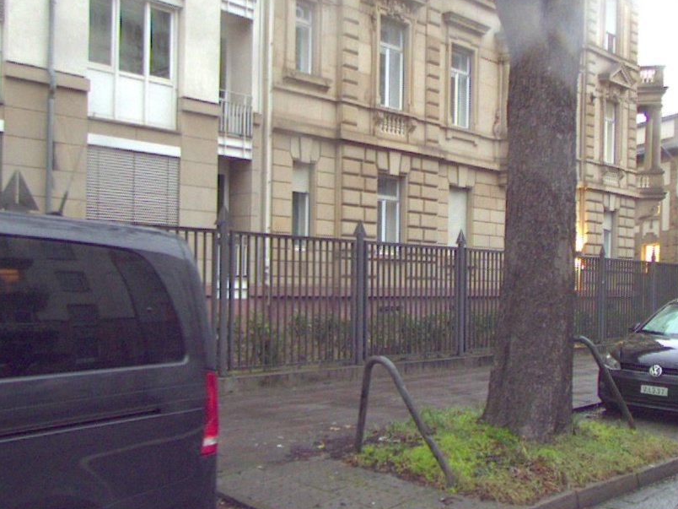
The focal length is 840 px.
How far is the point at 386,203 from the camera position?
71.6 feet

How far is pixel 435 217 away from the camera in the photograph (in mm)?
22842

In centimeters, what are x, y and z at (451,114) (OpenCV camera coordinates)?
(312, -374, 2370)

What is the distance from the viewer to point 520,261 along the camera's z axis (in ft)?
23.9

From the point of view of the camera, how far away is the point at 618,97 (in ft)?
103

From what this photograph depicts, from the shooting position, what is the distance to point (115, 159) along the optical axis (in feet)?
52.0

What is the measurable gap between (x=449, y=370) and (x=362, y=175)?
8.58m

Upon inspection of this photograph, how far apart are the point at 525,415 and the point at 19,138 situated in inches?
421

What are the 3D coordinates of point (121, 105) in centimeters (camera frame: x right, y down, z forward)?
(-422, -277, 1612)

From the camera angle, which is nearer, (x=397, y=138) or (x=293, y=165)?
(x=293, y=165)

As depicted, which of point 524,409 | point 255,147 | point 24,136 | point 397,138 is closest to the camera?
point 524,409

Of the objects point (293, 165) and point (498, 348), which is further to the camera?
point (293, 165)

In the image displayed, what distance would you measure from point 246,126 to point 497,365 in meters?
11.9

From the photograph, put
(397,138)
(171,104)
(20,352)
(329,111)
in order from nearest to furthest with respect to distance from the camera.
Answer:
1. (20,352)
2. (171,104)
3. (329,111)
4. (397,138)

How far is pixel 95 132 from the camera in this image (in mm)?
15466

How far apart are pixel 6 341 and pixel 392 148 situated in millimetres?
18892

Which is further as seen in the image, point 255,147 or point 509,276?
point 255,147

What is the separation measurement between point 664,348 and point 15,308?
8.21m

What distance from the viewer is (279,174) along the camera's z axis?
18.9 metres

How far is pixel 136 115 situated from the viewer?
16385 millimetres

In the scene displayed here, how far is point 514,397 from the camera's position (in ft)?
23.8

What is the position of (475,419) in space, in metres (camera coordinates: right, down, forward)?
(1.24, 1.45, 7.70)

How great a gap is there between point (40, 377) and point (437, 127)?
20512 millimetres
